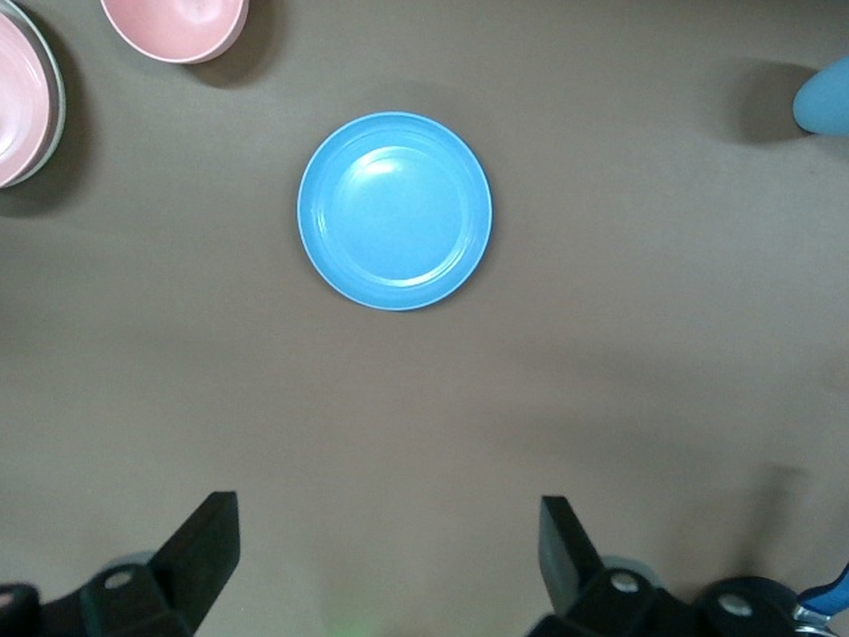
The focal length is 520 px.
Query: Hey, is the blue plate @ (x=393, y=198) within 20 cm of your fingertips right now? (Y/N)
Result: N
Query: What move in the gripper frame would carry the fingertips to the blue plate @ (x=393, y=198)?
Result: left by 2.1 cm; up by 14.3 cm; forward by 39.1 cm
